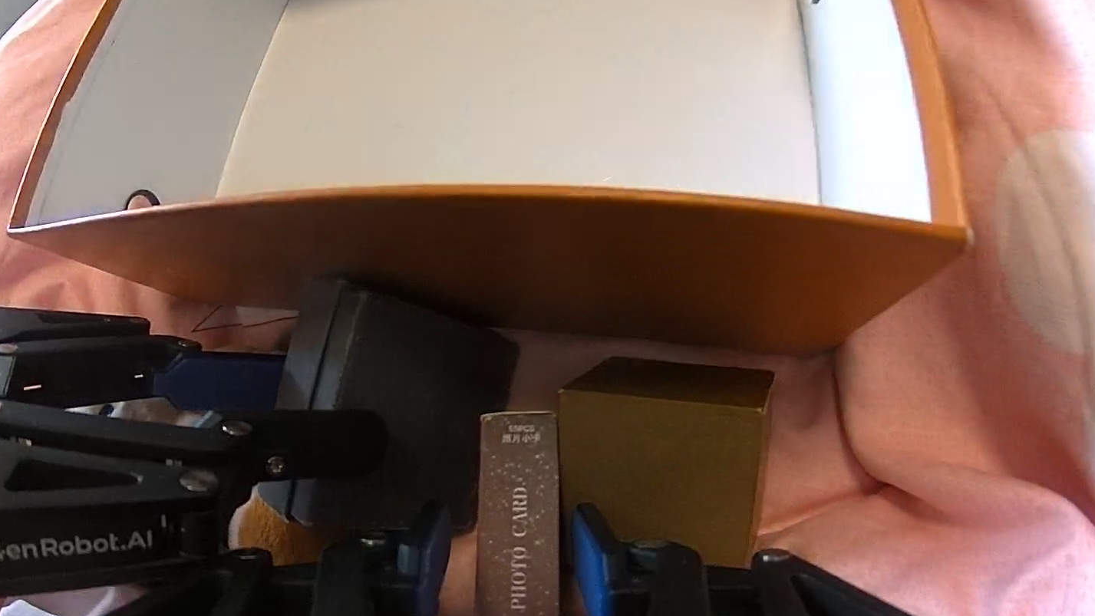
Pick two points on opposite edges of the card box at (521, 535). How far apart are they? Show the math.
True size ≈ 2.0 cm
Endpoints: (478, 535), (559, 535)
Size in the image = 559 − 478 = 81 px
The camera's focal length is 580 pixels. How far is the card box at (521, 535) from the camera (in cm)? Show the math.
Distance = focal length × true size / size in the image = 580 × 2.0 / 81 = 14.3 cm
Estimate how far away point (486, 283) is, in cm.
15.0
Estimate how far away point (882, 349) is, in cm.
15.2
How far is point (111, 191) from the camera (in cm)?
20.7
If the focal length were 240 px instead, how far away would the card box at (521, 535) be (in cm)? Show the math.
Distance = focal length × true size / size in the image = 240 × 2.0 / 81 = 5.9 cm
